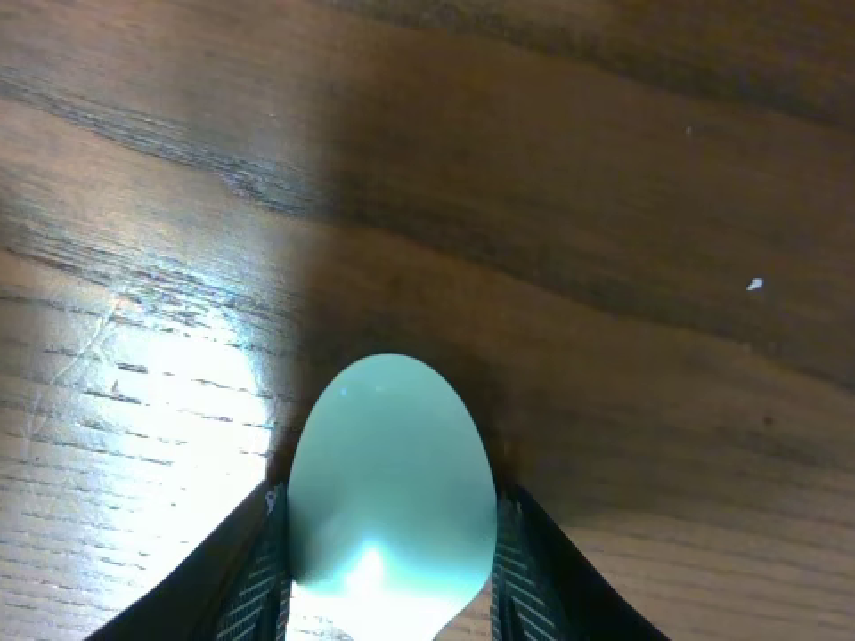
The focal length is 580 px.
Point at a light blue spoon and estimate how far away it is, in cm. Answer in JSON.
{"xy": [392, 497], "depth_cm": 8.6}
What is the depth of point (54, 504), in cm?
9.8
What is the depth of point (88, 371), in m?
0.088
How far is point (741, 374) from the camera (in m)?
0.088
